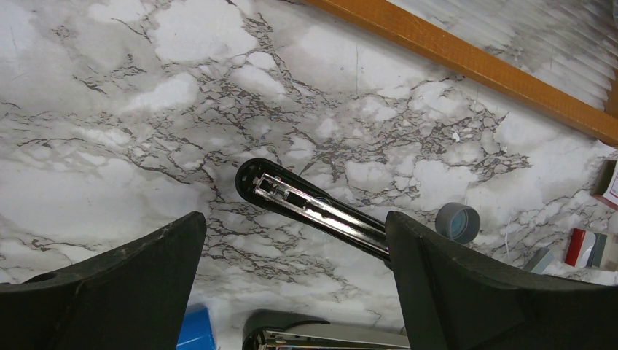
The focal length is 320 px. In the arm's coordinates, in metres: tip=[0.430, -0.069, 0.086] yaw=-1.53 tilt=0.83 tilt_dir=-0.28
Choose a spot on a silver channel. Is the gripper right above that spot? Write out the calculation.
Silver channel: pixel (278, 197)
Spot straight below the gripper: (272, 200)
Offset right in the picture ≈ 0.004 m
Offset up in the picture ≈ 0.002 m
Picture right, in the arm's axes = (cos(yaw), sin(yaw)) = (cos(-1.53), sin(-1.53)) = (0.041, -0.999)
Picture up, in the arm's axes = (-sin(yaw), cos(yaw)) = (0.999, 0.041)
Move = offset right × picture right + offset up × picture up = 0.004 × (0.041, -0.999) + 0.002 × (0.999, 0.041) = (0.002, -0.004) m
Goal = tip + move = (0.430, -0.069) + (0.002, -0.004) = (0.432, -0.073) m
Distance to move = √(0.002² + (-0.004)²) = 0.004 m
Lined up (within 0.02 m)? 0.004 < 0.02, so yes
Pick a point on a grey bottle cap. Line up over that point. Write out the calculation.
Grey bottle cap: pixel (458, 219)
Spot straight below the gripper: (272, 200)
Offset right in the picture ≈ 0.151 m
Offset up in the picture ≈ -0.024 m
Picture right, in the arm's axes = (cos(yaw), sin(yaw)) = (cos(-1.53), sin(-1.53)) = (0.041, -0.999)
Picture up, in the arm's axes = (-sin(yaw), cos(yaw)) = (0.999, 0.041)
Move = offset right × picture right + offset up × picture up = 0.151 × (0.041, -0.999) + (-0.024) × (0.999, 0.041) = (-0.018, -0.152) m
Goal = tip + move = (0.430, -0.069) + (-0.018, -0.152) = (0.412, -0.221) m
Distance to move = √((-0.018)² + (-0.152)²) = 0.153 m
Lined up before the move (within 0.02 m)? 0.153 ≥ 0.02, so no
